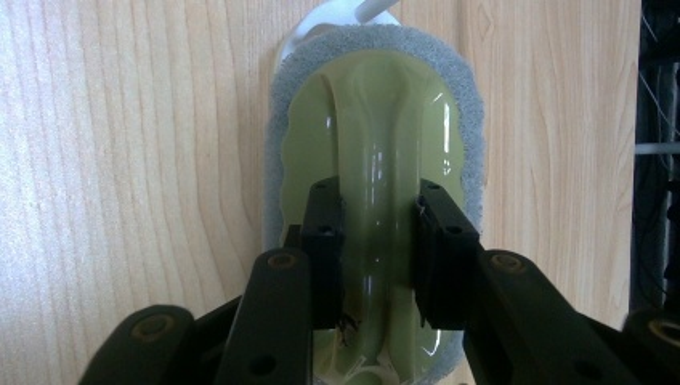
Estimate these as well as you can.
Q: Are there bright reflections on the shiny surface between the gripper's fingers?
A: Yes, the glossy green surface shows several bright highlights.
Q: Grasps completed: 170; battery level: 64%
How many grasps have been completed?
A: 170 grasps
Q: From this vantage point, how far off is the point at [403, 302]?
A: 88 mm
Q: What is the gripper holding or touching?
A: The green handle of a scrubber
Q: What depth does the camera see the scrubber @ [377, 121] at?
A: 91 mm
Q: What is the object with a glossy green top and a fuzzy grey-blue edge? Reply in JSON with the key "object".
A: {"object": "scrubber"}
